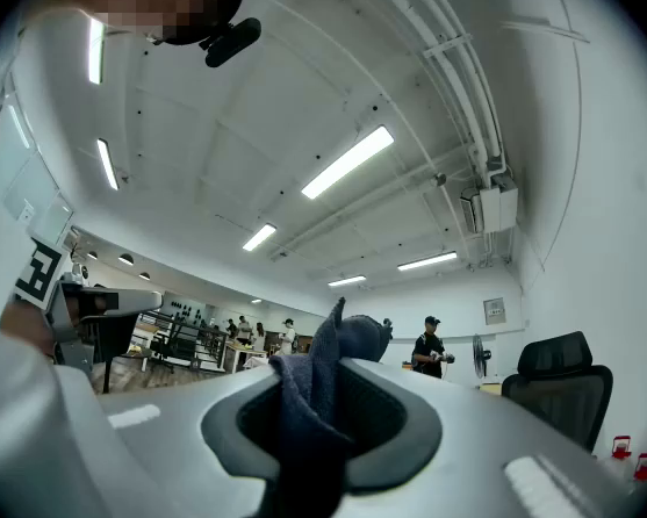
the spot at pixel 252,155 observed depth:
98in
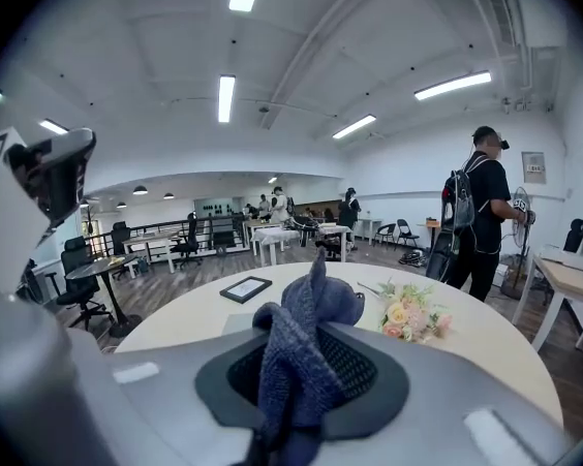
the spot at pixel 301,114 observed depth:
130in
